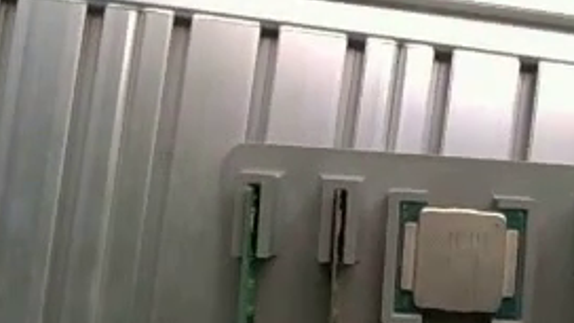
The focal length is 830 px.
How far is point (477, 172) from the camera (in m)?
0.372
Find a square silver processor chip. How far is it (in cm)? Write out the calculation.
Position in the image: (461, 243)
Edges: (452, 311), (458, 210)
Span in the image = sqrt((458 - 452)^2 + (311 - 210)^2) = 101 px
Physical span ≈ 4.3 cm
Depth = focal length * physical span / span in the image = 830 * 4.3 / 101 = 35.3 cm
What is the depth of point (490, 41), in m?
0.382
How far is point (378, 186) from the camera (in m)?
0.370
